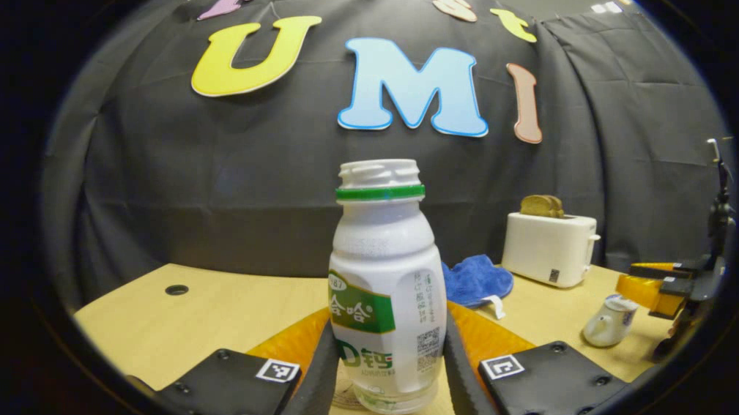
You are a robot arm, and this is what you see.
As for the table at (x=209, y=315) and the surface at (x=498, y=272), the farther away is the surface at (x=498, y=272).
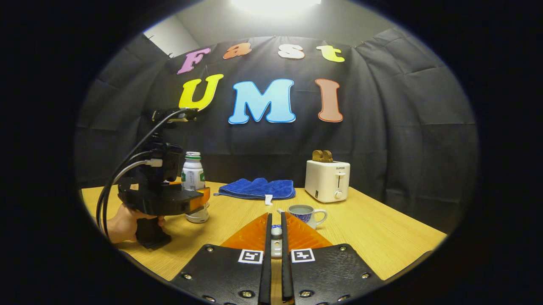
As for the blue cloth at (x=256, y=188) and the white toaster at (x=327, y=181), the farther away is the blue cloth.
